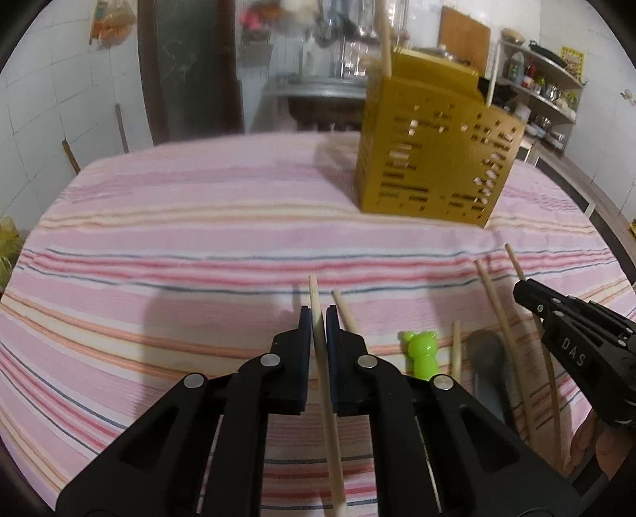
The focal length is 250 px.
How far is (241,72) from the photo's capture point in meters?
1.075

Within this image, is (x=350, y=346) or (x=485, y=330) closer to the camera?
(x=350, y=346)

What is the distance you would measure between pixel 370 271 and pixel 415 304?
0.041 metres

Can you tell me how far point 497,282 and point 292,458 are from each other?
0.203 m

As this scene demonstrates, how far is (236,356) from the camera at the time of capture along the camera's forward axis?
128mm

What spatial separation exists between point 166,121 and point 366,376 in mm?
1741

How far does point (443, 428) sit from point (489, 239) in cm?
22.8

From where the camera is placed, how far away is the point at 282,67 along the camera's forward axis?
3.562ft

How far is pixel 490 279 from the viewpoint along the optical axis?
17.3 cm

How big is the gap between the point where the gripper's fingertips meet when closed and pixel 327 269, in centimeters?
5.3

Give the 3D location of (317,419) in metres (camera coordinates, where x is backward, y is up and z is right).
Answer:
(-0.107, -0.086, 0.000)

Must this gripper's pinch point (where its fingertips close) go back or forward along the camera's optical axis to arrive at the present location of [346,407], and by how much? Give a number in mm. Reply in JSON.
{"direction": "back", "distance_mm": 69}

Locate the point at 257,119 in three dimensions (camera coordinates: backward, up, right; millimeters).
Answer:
(-1310, 820, -367)

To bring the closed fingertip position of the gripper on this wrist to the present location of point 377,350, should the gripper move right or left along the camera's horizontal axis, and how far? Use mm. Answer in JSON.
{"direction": "right", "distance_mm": 36}

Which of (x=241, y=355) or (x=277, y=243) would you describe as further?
(x=277, y=243)

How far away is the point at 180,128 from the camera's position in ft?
4.121

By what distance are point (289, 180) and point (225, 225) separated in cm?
9.2

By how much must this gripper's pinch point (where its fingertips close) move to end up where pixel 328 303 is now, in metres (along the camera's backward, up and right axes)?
(-0.027, 0.003, 0.007)

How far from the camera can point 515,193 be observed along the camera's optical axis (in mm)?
291

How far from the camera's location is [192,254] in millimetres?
178

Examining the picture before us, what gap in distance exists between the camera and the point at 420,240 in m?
0.203

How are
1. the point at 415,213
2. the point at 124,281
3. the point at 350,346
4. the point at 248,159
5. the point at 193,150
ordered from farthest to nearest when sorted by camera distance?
the point at 193,150, the point at 248,159, the point at 415,213, the point at 124,281, the point at 350,346

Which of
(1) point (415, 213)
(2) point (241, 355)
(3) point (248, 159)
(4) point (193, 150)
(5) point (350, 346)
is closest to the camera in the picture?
(5) point (350, 346)

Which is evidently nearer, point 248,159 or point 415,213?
point 415,213

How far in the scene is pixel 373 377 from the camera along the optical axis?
6.8 centimetres

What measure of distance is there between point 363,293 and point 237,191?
0.164 metres

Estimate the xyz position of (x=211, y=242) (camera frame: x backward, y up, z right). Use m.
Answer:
(-0.187, 0.009, -0.087)
